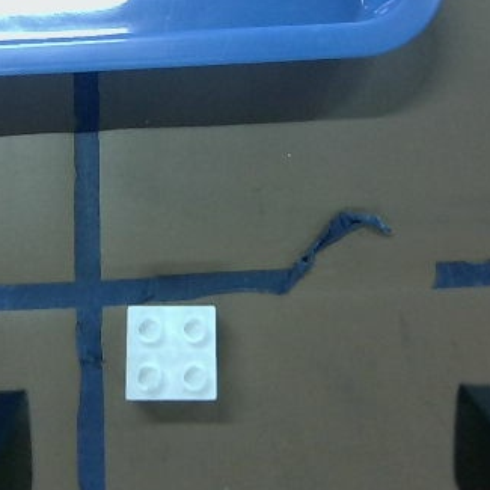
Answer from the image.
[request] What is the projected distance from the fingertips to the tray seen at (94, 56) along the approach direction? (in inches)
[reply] Around 4.3 inches to go.
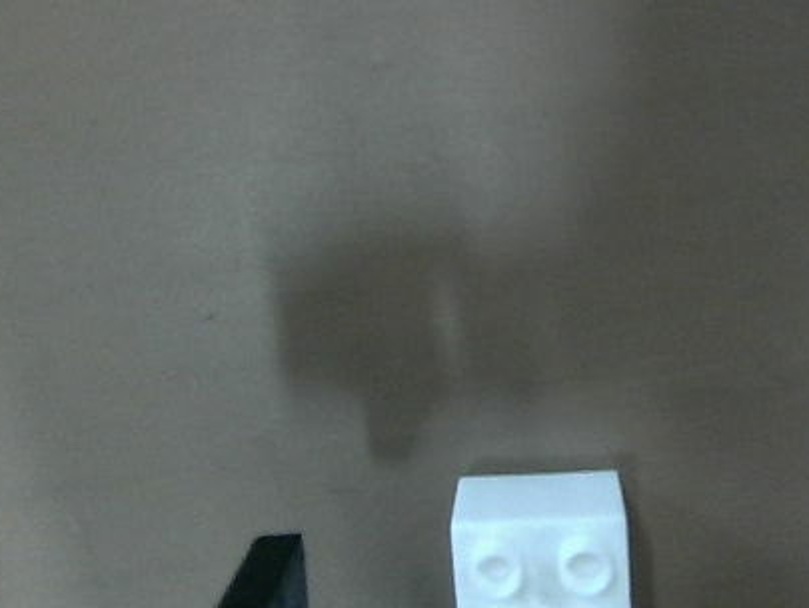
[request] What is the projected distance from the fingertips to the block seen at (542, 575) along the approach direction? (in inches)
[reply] Around 0.5 inches to go.
